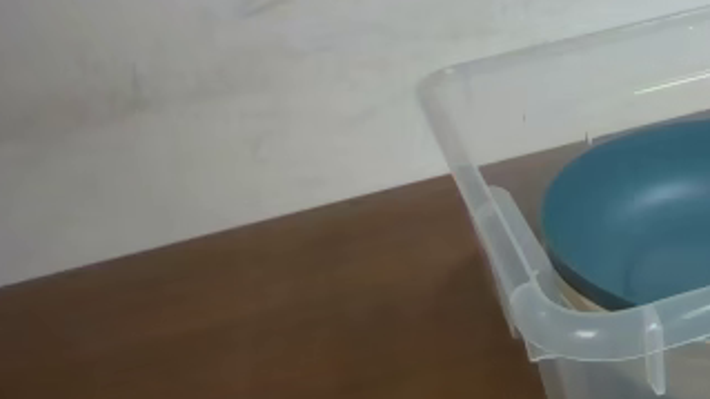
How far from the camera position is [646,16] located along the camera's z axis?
0.577 meters

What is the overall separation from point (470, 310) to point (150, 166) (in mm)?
316

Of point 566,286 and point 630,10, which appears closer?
point 566,286

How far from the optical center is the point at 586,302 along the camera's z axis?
295 millimetres

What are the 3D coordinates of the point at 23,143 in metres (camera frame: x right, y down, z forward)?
(-0.252, -0.041, 0.621)

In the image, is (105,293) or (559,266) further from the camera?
(105,293)

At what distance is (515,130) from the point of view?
0.424 meters

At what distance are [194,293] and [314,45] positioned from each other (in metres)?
0.210

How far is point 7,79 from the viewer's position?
602 millimetres

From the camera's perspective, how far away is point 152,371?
475 mm

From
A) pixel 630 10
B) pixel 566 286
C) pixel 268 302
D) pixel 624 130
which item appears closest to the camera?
pixel 566 286

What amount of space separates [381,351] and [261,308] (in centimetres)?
11.7

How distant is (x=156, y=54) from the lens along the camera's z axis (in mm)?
595

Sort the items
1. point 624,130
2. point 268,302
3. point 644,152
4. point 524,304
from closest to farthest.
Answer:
point 524,304 → point 644,152 → point 624,130 → point 268,302

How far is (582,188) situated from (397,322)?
0.142 meters

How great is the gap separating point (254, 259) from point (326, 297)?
0.327 ft

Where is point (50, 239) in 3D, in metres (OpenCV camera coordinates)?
(-0.246, 0.035, 0.652)

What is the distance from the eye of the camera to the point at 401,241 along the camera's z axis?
538 millimetres

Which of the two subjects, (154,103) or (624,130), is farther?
(154,103)

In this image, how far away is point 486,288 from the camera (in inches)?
17.68

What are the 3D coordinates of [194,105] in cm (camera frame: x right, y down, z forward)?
(-12.2, -7.3, 61.0)

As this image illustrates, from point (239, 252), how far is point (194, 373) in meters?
0.153

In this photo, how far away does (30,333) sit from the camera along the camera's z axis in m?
0.570
